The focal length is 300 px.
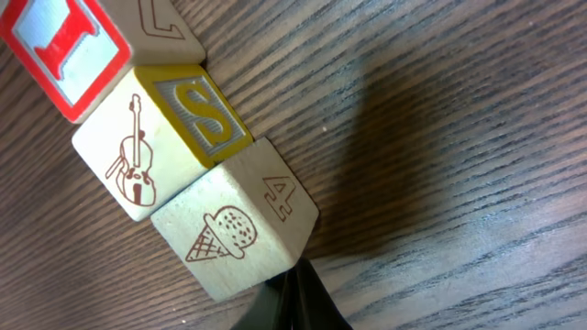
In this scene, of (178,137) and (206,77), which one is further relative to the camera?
(206,77)

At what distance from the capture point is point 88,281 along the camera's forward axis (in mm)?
148

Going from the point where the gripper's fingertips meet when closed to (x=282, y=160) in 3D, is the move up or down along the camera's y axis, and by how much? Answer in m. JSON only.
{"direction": "up", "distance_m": 0.036}

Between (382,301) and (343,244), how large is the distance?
0.025 m

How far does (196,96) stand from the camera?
0.084 metres

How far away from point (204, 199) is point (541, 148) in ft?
0.285

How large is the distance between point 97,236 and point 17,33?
0.092 meters

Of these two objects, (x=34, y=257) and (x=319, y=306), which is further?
(x=34, y=257)

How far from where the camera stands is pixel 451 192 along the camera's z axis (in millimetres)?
85

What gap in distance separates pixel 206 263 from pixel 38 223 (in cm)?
12.1

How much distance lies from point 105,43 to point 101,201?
8.3 centimetres

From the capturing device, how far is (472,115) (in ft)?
0.255

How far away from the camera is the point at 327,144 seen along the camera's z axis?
91 millimetres

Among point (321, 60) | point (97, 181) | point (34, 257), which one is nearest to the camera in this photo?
point (321, 60)

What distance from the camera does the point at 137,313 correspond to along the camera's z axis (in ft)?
0.474

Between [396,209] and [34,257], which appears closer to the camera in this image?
[396,209]

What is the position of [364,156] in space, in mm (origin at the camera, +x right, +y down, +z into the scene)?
(22, -2, 89)

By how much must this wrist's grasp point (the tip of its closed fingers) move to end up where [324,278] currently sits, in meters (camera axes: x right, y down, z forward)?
(0.012, 0.006, 0.012)

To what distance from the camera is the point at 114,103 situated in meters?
0.073

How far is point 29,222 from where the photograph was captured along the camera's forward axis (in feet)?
0.481

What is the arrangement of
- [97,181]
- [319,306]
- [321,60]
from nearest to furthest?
[319,306], [321,60], [97,181]

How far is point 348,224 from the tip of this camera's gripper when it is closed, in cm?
2.5

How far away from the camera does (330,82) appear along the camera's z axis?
0.086m

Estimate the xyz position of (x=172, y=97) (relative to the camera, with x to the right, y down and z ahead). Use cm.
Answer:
(-3.0, -1.7, 7.6)

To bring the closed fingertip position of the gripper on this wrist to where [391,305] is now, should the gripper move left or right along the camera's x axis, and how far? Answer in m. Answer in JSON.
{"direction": "right", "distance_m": 0.035}

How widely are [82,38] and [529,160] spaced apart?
11.6 cm

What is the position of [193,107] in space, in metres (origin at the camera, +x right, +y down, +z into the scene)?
(-0.026, -0.015, 0.080)
